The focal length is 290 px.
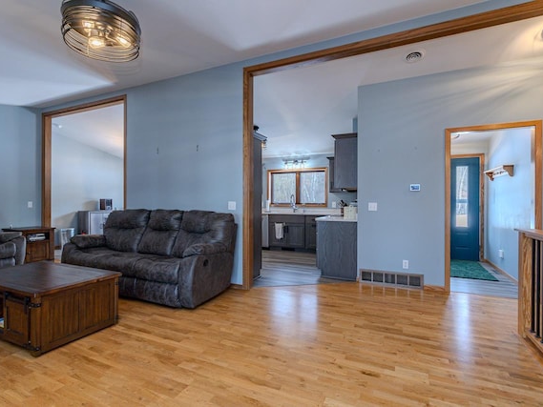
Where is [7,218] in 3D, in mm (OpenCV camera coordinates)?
(-4773, 277, 5145)

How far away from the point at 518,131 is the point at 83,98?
6.91m

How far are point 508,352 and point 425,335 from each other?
538 millimetres

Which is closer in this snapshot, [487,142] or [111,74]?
[111,74]

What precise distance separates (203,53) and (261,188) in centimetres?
194

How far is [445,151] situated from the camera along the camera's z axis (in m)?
3.66

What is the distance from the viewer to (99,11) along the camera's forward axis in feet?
7.02

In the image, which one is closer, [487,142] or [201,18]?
[201,18]

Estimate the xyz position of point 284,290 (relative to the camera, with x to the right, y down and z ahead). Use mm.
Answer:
(165, 1097, 3676)

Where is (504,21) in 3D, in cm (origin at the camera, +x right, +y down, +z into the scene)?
(199, -156, 254)

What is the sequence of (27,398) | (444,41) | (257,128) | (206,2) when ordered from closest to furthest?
(27,398) < (206,2) < (444,41) < (257,128)

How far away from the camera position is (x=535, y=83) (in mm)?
3363

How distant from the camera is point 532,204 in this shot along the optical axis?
11.6 ft

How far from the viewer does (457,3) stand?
2.57 m

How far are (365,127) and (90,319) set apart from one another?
382 cm

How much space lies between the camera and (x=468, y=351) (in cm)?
219

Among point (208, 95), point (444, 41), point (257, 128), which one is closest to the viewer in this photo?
point (444, 41)

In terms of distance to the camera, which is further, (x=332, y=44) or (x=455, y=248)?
(x=455, y=248)

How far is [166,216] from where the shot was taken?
12.4 feet

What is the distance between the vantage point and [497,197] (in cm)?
509

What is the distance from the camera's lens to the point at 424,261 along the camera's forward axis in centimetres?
375

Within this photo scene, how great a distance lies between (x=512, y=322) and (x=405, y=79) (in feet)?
9.75

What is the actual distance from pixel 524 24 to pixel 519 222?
2673 mm
